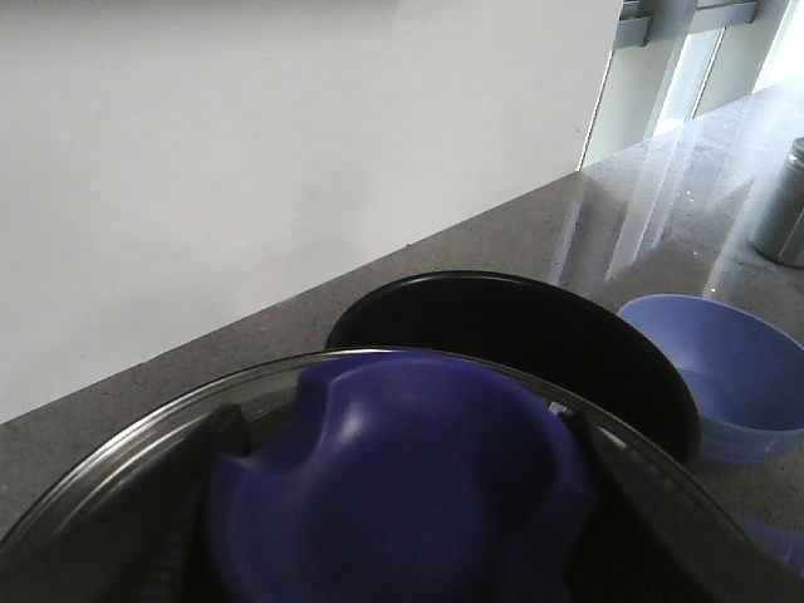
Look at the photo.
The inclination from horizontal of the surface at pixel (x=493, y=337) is 81°.
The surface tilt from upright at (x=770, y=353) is 17°.
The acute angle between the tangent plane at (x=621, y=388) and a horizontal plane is 77°.
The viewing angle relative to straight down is 54°.
